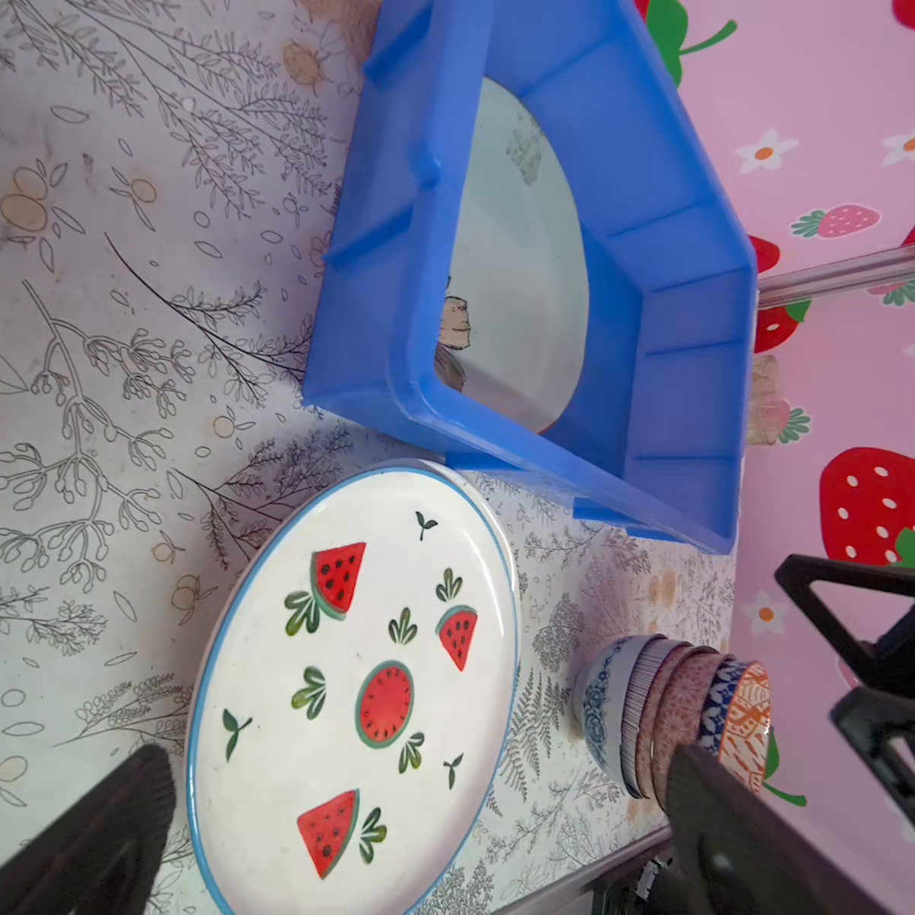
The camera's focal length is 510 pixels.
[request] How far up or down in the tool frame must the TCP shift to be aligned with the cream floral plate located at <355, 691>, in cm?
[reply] Down 11.0cm.
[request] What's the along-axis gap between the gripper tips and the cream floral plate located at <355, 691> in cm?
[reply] Roughly 11.9cm.
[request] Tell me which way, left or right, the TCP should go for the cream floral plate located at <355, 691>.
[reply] Left.
